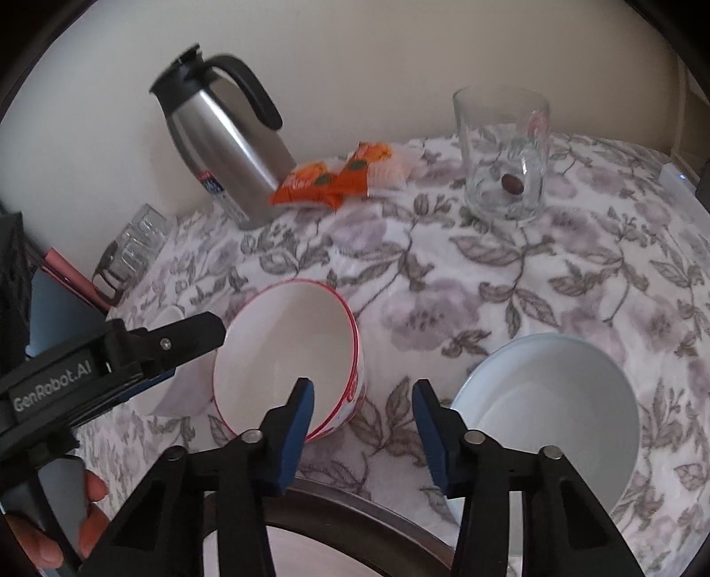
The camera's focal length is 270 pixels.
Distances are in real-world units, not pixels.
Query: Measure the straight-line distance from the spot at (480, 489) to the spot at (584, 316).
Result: The direct distance between the spot at (480, 489) and the spot at (584, 316) works out to 7.0 in.
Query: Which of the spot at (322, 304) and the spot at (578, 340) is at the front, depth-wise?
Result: Between the spot at (322, 304) and the spot at (578, 340), the one that comes first in depth is the spot at (578, 340).
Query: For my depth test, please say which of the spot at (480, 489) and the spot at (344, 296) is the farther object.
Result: In terms of distance to the camera, between the spot at (480, 489) and the spot at (344, 296) the larger belongs to the spot at (344, 296).
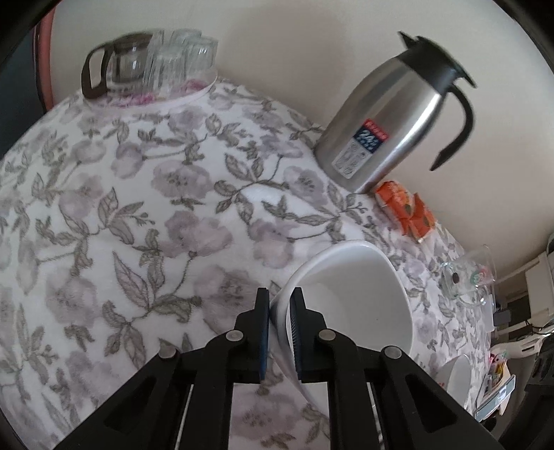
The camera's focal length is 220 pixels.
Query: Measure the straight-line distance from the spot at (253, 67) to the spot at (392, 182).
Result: The direct distance between the spot at (253, 67) and the spot at (392, 182) works out to 13.9 in.
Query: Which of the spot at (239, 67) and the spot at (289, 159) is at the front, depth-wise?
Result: Between the spot at (239, 67) and the spot at (289, 159), the one that comes first in depth is the spot at (289, 159).
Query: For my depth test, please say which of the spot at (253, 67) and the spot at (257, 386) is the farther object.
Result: In terms of distance to the camera, between the spot at (253, 67) and the spot at (257, 386) the larger belongs to the spot at (253, 67).
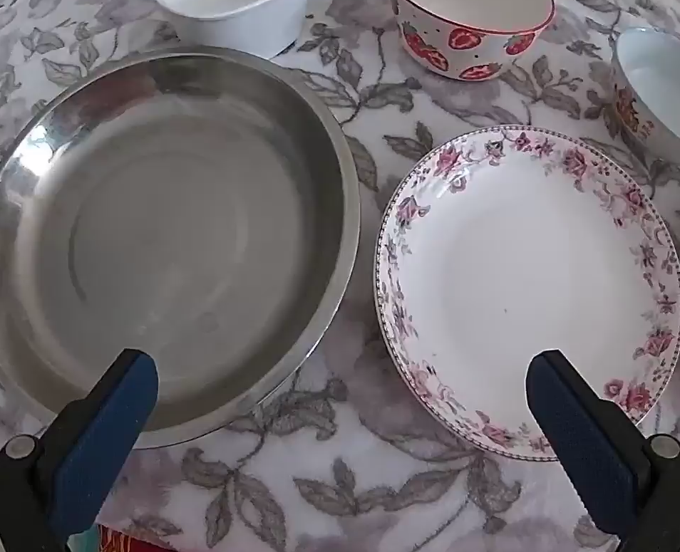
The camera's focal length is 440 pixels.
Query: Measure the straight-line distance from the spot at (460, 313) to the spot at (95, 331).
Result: The direct distance between the spot at (460, 313) and the spot at (95, 331) works out to 7.7 in.
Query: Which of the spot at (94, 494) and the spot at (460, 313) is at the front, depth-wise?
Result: Between the spot at (94, 494) and the spot at (460, 313), the one that comes first in depth is the spot at (94, 494).
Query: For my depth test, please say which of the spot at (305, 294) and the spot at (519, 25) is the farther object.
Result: In terms of distance to the camera, between the spot at (305, 294) and the spot at (519, 25) the larger belongs to the spot at (519, 25).
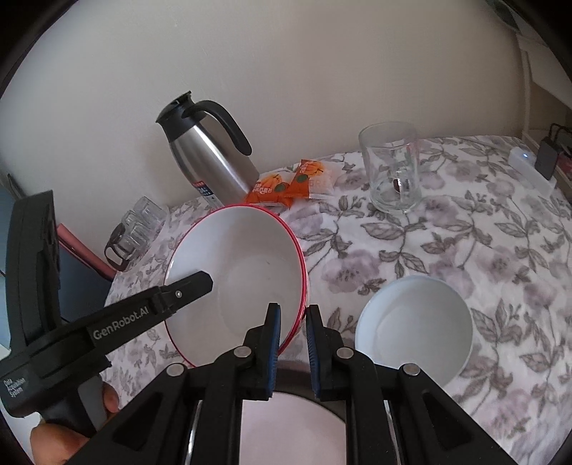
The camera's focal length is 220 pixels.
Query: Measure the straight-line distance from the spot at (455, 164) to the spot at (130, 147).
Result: The direct distance between the spot at (455, 164) and the spot at (130, 147) works out to 32.2 in.
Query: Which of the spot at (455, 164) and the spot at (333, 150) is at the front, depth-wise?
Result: Between the spot at (455, 164) and the spot at (333, 150), the one that comes first in depth is the spot at (455, 164).
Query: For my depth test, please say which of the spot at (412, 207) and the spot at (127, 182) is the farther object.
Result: In terms of distance to the camera, between the spot at (412, 207) and the spot at (127, 182) the larger belongs to the spot at (127, 182).
